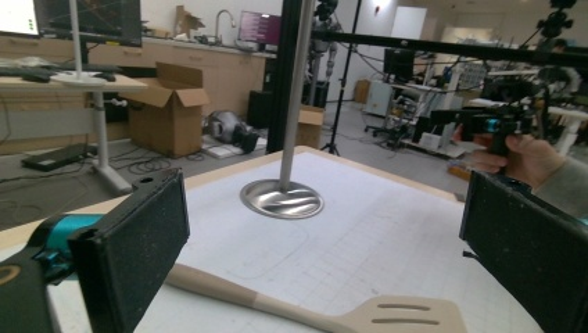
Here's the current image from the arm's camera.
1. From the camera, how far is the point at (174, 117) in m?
Roughly 2.20 metres from the viewpoint.
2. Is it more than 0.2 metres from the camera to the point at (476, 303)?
yes
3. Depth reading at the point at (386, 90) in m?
I'd say 4.62 metres.
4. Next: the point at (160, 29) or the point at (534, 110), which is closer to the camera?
Closer: the point at (534, 110)
